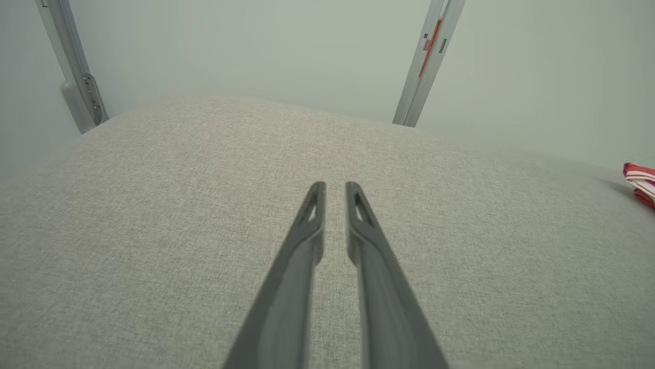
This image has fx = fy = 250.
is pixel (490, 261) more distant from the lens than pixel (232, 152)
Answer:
No
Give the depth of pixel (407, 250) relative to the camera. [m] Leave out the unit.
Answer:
0.223
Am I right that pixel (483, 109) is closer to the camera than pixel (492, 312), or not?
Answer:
No
